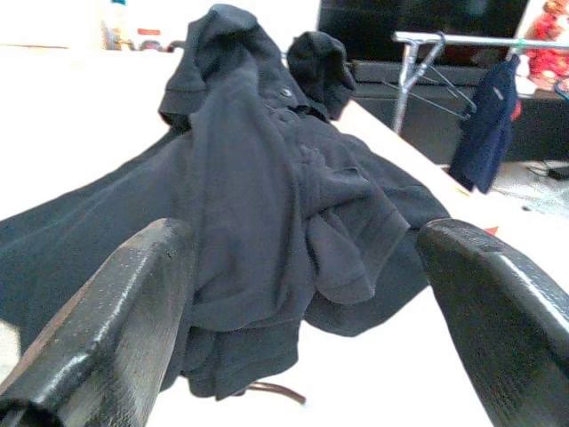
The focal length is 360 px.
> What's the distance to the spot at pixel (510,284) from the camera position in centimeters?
6.6
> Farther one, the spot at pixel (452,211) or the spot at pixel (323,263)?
spot at pixel (452,211)
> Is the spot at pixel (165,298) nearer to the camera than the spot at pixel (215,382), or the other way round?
spot at pixel (165,298)
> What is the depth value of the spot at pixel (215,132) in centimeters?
27.0
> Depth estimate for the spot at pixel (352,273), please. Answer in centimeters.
25.8
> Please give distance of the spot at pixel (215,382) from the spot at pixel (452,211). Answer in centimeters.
28.2
